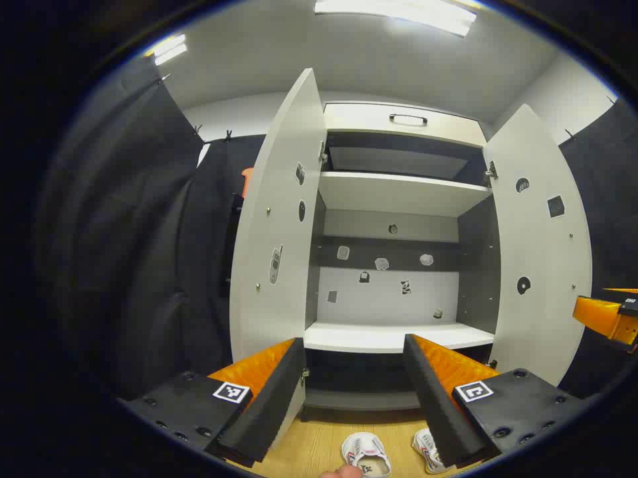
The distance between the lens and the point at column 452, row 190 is 0.470 meters.
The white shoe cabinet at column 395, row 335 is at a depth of 0.482 meters.
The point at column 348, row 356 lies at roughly 0.632 meters from the camera.
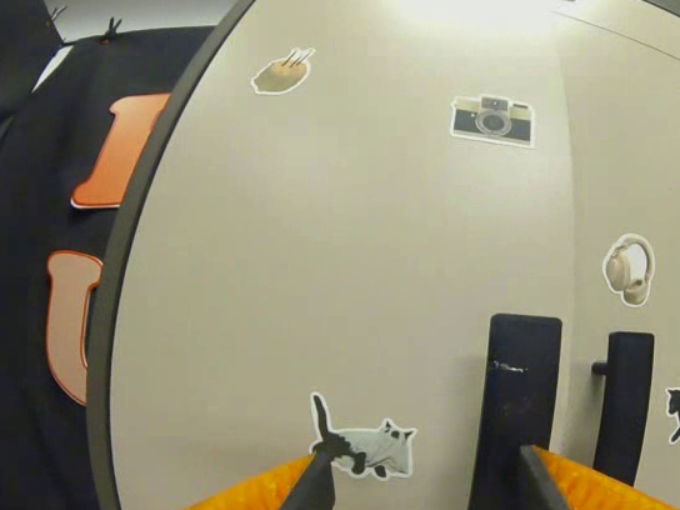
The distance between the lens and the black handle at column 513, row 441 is 0.131 meters.
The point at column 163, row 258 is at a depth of 0.224 meters.
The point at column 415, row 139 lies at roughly 0.235 meters from the camera.
